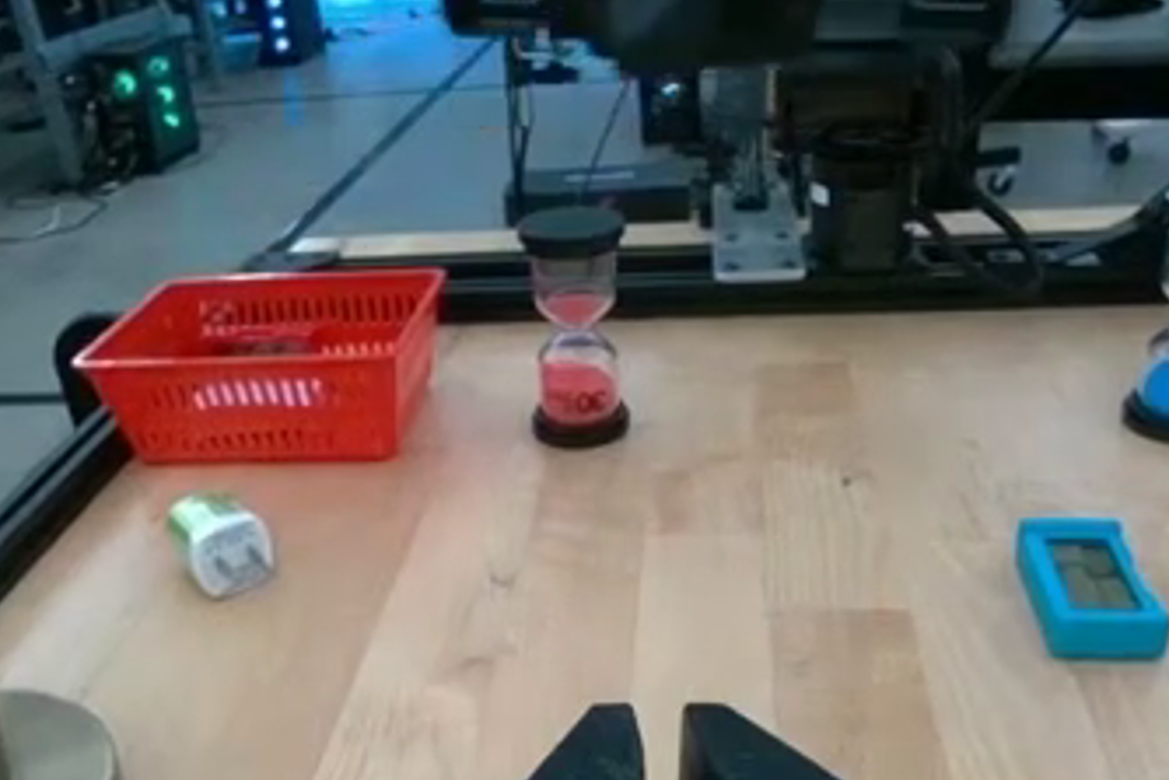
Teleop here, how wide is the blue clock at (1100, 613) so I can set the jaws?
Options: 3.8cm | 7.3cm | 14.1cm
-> 3.8cm
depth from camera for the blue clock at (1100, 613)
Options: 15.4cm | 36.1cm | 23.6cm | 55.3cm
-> 36.1cm
